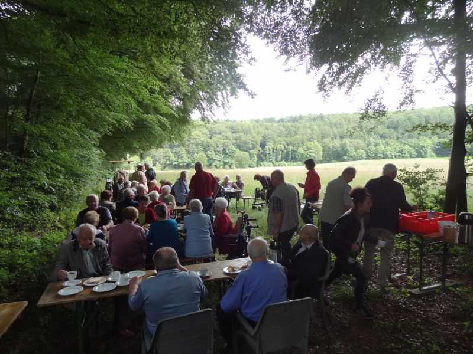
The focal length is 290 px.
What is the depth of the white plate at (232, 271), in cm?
305.0
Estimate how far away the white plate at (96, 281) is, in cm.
279.0
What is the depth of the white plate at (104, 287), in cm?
266.4
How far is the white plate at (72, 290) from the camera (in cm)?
256.4
